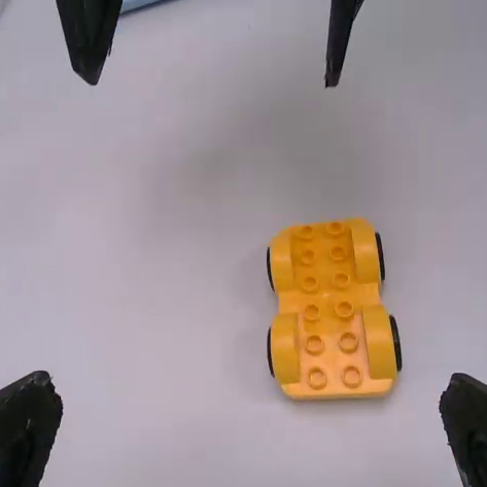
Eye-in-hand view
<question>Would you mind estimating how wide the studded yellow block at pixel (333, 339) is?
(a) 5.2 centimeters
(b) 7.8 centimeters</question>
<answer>a</answer>
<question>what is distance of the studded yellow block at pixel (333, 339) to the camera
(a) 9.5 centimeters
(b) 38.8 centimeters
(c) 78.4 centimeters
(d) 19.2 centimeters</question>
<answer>d</answer>
